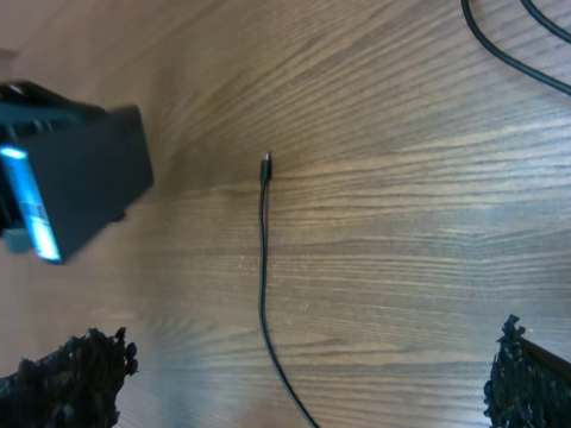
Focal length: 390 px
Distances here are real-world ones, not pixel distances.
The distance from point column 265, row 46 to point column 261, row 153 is 4.3 inches.
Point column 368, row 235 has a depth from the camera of 13.2 inches.
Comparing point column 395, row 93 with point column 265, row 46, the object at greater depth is point column 265, row 46.
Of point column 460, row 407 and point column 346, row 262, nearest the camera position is point column 460, row 407.
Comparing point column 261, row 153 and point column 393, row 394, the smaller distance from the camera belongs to point column 393, row 394.
